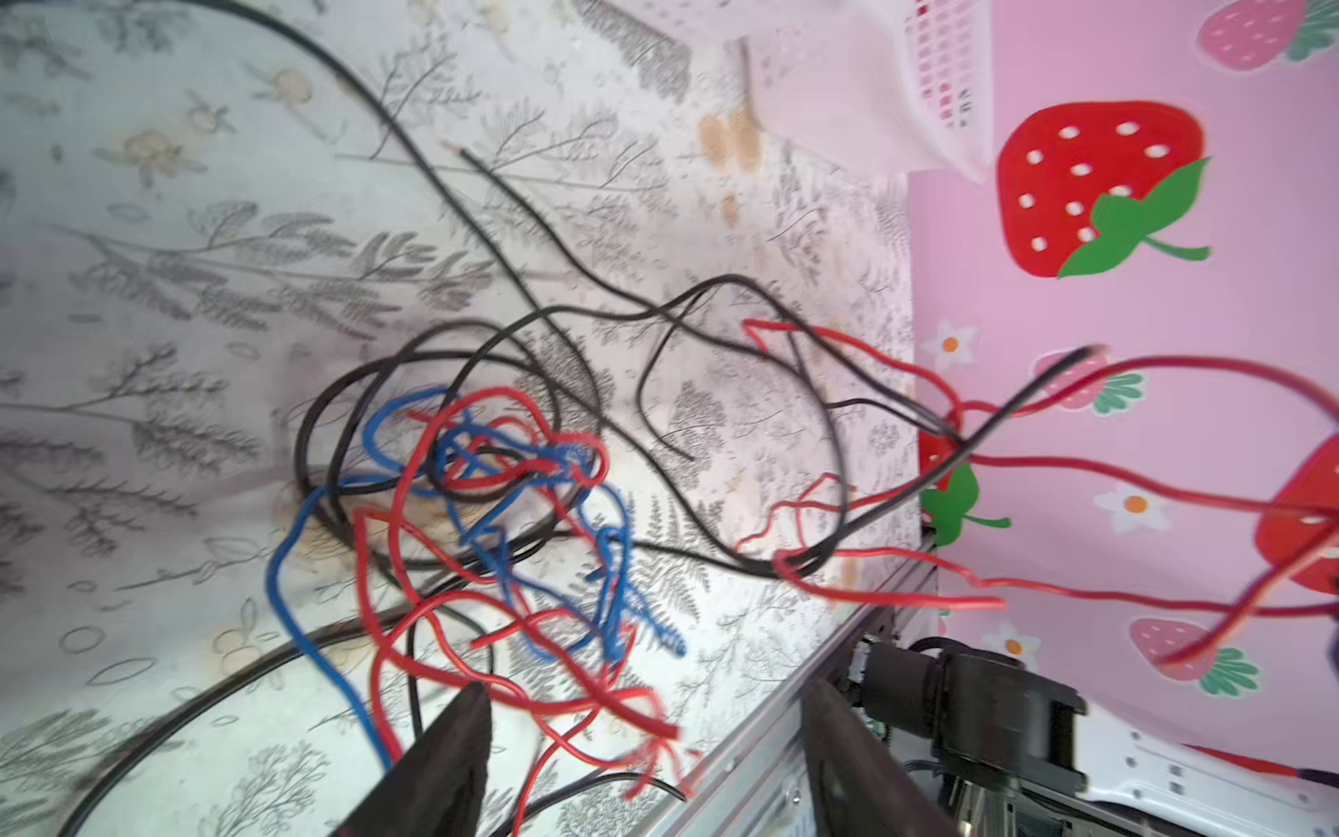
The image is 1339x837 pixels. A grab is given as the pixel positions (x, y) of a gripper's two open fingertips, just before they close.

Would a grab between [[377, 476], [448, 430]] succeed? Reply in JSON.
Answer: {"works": false, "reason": "slips"}

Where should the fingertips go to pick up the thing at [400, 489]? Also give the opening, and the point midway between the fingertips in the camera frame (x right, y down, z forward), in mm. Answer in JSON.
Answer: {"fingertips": [[522, 730], [595, 605]], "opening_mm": 53, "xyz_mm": [-38, 89, 199]}

